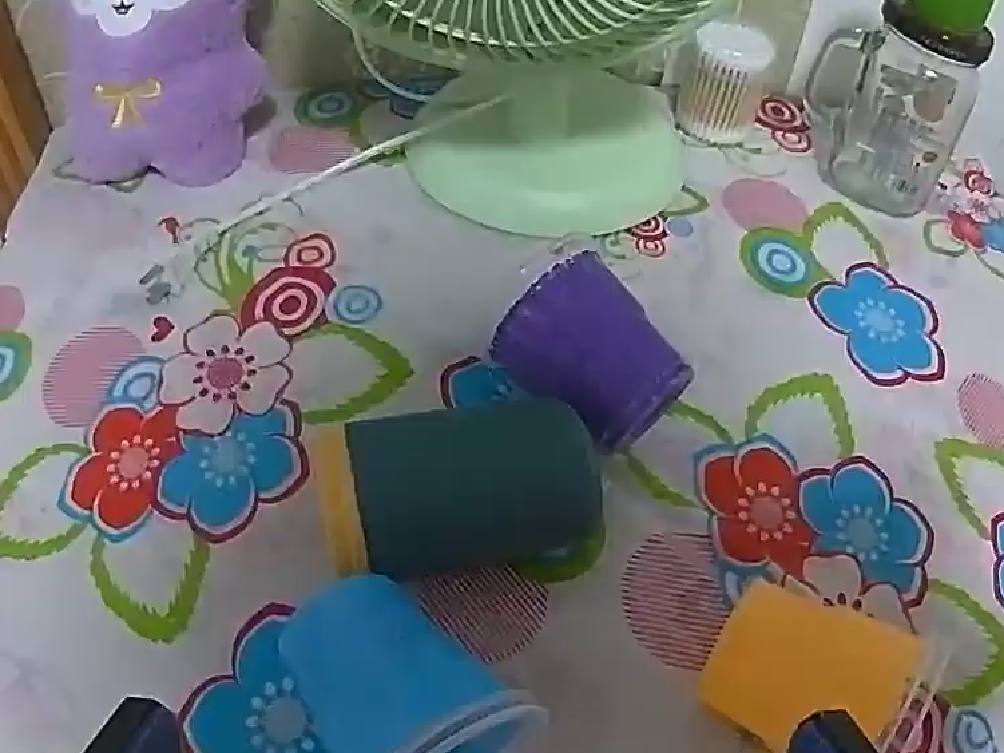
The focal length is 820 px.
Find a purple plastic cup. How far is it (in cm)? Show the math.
Position in the image: (579, 341)
Endpoints: (527, 288), (660, 415)
Size in the image = √((660 - 527)² + (415 - 288)²) = 184 px
True size ≈ 8.0 cm
Distance = focal length · true size / size in the image = 820 · 8.0 / 184 = 35.7 cm
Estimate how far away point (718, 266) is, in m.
0.452
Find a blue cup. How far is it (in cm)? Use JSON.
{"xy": [408, 716], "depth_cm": 25.1}
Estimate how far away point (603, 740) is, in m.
0.316
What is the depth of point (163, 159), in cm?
46.2
